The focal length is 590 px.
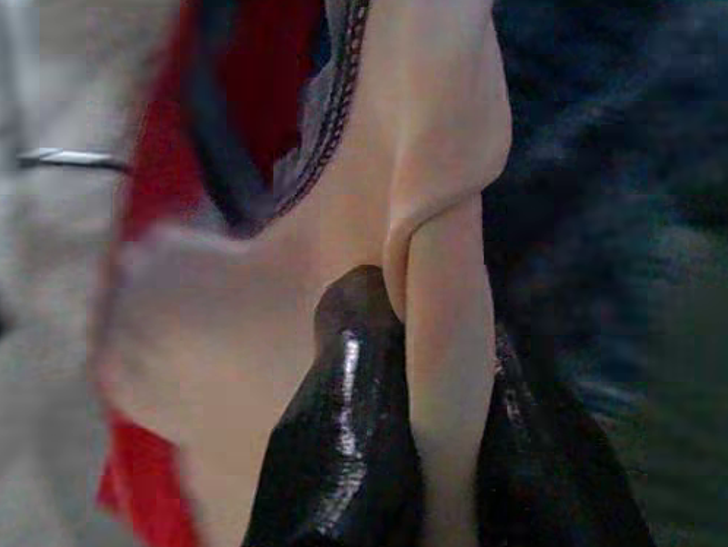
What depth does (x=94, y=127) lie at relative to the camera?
0.815 m

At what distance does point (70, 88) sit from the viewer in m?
0.833

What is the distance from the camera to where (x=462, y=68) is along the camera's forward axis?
0.066 meters

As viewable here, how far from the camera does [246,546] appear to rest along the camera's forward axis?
5.7 centimetres

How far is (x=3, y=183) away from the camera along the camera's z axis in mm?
768

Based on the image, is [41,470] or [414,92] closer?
[414,92]

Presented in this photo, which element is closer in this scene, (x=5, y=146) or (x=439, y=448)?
(x=439, y=448)

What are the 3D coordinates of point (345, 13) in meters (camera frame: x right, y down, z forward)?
(-0.003, -0.037, 0.083)

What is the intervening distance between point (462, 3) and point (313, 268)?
0.060 metres

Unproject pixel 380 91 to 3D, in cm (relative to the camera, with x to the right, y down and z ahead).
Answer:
(0.2, -2.5, 7.9)

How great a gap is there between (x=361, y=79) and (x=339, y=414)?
0.048 m

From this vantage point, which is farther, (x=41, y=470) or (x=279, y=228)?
(x=41, y=470)

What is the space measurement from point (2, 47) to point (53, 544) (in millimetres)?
683

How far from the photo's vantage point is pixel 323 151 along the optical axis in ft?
0.342

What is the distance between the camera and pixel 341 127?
95 millimetres

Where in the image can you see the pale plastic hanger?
(448, 192)

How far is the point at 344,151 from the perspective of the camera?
97 mm
